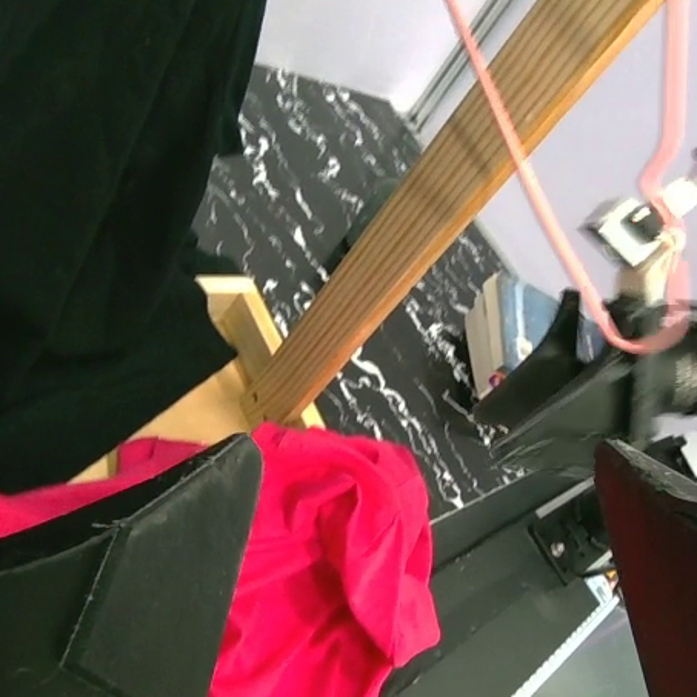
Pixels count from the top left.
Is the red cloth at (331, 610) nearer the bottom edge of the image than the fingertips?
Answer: Yes.
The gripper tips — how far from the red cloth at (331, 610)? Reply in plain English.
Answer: Distance is 31.2 centimeters.
